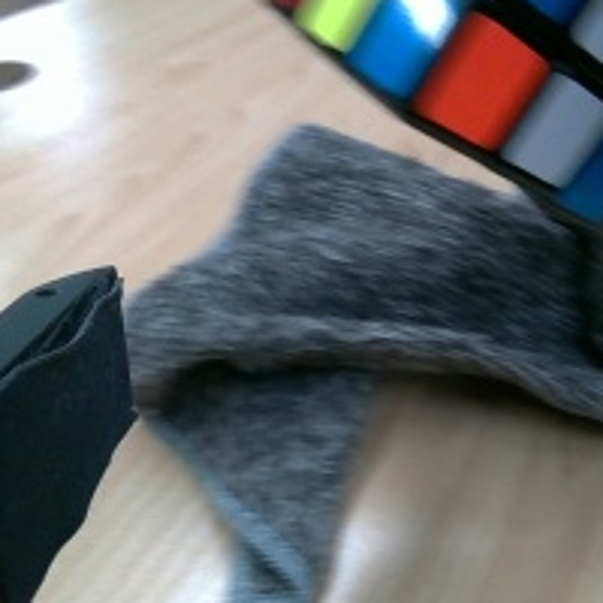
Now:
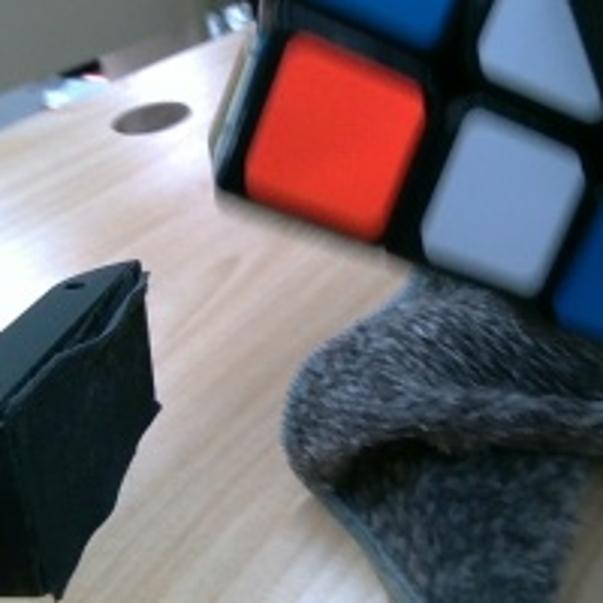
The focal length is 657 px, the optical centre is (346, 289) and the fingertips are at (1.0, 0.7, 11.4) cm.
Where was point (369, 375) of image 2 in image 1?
[183, 307]
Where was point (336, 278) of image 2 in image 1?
[174, 233]
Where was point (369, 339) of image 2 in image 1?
[187, 277]
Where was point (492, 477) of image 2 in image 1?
[289, 391]
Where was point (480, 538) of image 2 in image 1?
[278, 441]
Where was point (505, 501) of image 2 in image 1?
[299, 411]
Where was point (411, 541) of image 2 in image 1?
[223, 450]
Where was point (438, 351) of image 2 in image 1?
[247, 285]
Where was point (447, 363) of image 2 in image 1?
[254, 295]
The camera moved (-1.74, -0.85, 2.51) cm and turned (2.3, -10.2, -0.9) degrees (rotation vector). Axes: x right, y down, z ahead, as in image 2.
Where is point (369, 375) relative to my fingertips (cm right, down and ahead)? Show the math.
Same point in image 1: (183, 307)
Lens distortion: small
Corrected for the turn = (183, 307) rotated by (-2.3, 10.2, 0.9) degrees = (302, 331)
Parallax in x = 302 - 369 = -67 px
Pixels from centre = 302 - 346 = -44 px
Depth = (focal length · move right - pixels from centre · move ahead) / parallax = (657 · (-1.74) - (-44) · 2.51) / (-67) = (-1143.18 - (-110.44)) / (-67) = -1032.74 / (-67) = 15.4 cm
Right of the camera = (x - centre x) · depth / focal length = (369 - 346) · 15.4 / 657 = 0.5 cm
Down from the camera = (y - centre y) · depth / focal length = (375 - 289) · 15.4 / 657 = 2.0 cm
Offset = (right, down, depth) - fingertips = (0.5, 2.0, 15.4) - (1.0, 0.7, 11.4) = (-0.5, 1.3, 4.0) cm
If I closed now, would that point be between the fingertips? no
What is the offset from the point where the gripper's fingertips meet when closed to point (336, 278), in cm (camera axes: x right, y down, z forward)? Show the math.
Same point in image 1: (174, 233)
Lens distortion: small
Corrected for the turn = (174, 233) rotated by (-2.3, 10.2, 0.9) degrees = (296, 259)
Parallax in x = 296 - 336 = -40 px
Pixels from centre = 296 - 346 = -50 px
Depth = (focal length · move right - pixels from centre · move ahead) / parallax = (657 · (-1.74) - (-50) · 2.51) / (-40) = (-1143.18 - (-125.5)) / (-40) = -1017.68 / (-40) = 25.4 cm
Right of the camera = (x - centre x) · depth / focal length = (336 - 346) · 25.4 / 657 = -0.4 cm
Down from the camera = (y - centre y) · depth / focal length = (278 - 289) · 25.4 / 657 = -0.4 cm
Offset = (right, down, depth) - fingertips = (-0.4, -0.4, 25.4) - (1.0, 0.7, 11.4) = (-1.4, -1.1, 14.0) cm
If I closed now, would that point be between the fingertips? no
